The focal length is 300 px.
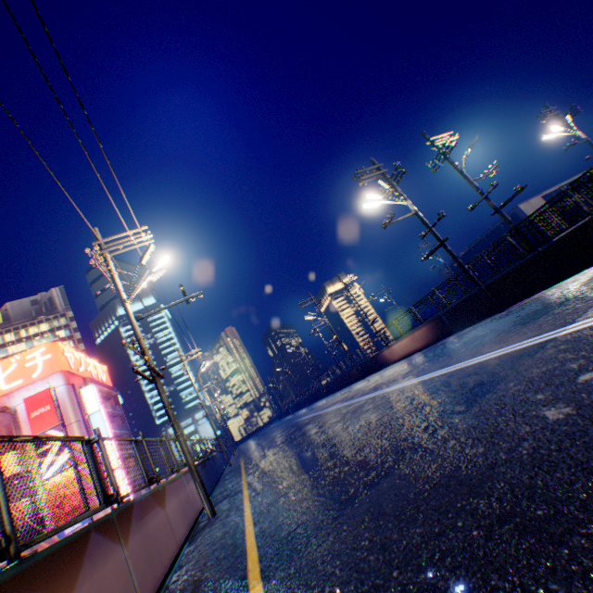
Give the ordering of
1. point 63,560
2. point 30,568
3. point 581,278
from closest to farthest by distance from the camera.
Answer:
point 30,568
point 63,560
point 581,278

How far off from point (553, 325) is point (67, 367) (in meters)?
44.7

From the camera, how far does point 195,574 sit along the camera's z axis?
4.25m

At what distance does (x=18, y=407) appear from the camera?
32.5 meters

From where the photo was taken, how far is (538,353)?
15.1ft

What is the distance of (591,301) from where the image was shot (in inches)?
223

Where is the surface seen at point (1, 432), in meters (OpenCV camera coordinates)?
(-31.15, 14.33, 31.30)

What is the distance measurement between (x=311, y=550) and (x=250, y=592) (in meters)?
0.69

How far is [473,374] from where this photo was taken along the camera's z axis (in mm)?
5676

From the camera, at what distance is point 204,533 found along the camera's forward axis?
641 cm

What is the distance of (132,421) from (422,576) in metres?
95.2

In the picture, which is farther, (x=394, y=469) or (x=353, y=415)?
(x=353, y=415)

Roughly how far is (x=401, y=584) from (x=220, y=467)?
2155 centimetres

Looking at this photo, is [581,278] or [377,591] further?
[581,278]

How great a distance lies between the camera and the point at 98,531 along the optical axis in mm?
3662

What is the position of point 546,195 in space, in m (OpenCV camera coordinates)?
(32.90, -13.24, 39.06)

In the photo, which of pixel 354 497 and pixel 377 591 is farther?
pixel 354 497

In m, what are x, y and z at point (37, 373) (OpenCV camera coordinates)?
(-29.64, 8.86, 33.94)

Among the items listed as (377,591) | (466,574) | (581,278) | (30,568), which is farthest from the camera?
(581,278)

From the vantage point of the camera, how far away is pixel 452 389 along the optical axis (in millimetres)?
5566

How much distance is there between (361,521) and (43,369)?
43840mm

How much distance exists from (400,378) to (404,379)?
3.00 feet

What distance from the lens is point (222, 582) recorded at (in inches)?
137
